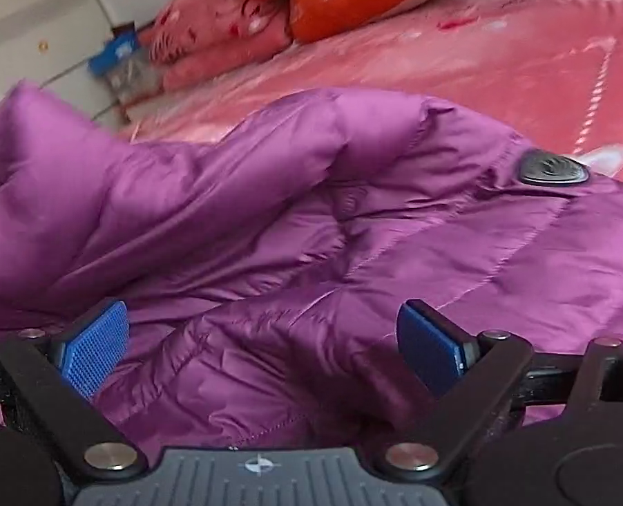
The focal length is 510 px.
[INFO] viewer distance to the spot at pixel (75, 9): 2.27m
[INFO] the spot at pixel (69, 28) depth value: 2.26m
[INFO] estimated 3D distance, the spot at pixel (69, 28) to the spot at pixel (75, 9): 0.12m
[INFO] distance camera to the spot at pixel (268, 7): 1.28m
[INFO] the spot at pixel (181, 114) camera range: 1.25m
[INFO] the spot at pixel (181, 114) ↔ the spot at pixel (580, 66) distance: 1.01m
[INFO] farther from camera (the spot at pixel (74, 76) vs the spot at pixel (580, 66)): the spot at pixel (74, 76)
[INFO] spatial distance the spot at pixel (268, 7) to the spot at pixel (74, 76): 1.52m
